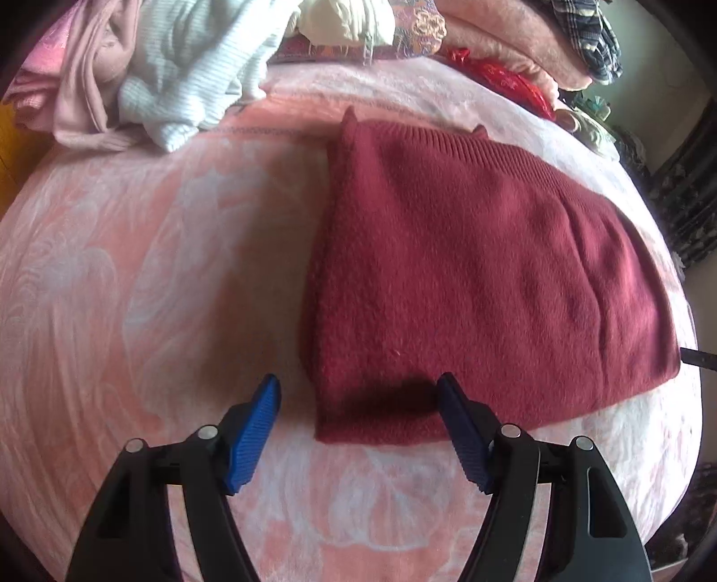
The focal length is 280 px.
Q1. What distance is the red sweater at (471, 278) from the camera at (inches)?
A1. Approximately 6.0 in.

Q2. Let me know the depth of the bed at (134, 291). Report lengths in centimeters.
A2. Approximately 14.8 cm.

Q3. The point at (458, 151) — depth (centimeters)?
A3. Approximately 20.9 cm.

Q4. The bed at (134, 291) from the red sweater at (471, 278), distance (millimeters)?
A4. Approximately 227 mm.

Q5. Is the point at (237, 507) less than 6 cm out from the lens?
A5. No.

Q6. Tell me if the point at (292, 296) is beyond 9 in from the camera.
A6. No.

